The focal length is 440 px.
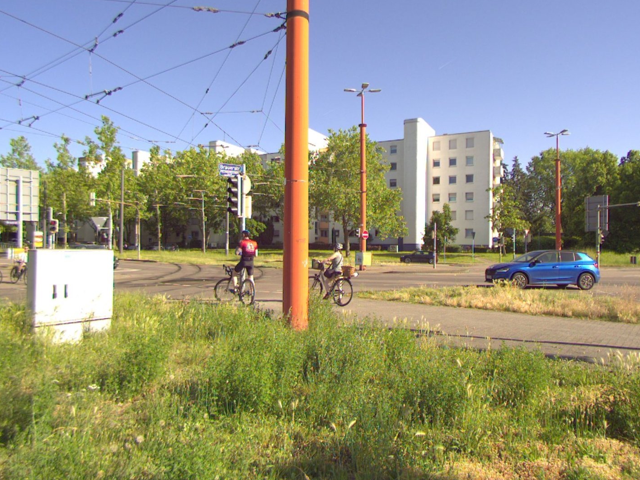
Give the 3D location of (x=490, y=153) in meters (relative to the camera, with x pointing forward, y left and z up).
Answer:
(72.23, -27.67, 13.52)

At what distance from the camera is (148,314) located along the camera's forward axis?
7921 millimetres

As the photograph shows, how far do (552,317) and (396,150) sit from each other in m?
69.3

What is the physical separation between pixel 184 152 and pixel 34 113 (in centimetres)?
5182

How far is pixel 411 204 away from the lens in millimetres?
70599

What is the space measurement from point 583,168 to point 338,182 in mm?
52712

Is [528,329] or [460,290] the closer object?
[528,329]

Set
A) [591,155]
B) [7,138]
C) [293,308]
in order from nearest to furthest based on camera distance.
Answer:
[293,308] → [7,138] → [591,155]

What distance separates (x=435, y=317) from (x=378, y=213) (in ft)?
147

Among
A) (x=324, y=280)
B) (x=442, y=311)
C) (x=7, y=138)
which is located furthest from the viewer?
(x=7, y=138)

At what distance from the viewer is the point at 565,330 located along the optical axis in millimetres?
7992

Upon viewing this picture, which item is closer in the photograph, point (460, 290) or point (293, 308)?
point (293, 308)

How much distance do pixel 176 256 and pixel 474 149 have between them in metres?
49.5

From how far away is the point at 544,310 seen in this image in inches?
413

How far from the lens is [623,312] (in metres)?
9.62

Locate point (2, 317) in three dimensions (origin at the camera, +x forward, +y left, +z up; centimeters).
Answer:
(627, 447, -104)

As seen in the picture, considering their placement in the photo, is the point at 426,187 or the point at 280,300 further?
the point at 426,187

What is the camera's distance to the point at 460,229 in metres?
71.2

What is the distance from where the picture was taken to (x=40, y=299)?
6526 mm

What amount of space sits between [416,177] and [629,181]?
28267 millimetres

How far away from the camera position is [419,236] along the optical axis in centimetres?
7093

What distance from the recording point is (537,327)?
27.1ft

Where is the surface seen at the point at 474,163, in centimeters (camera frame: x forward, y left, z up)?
(7021, -2443, 1154)
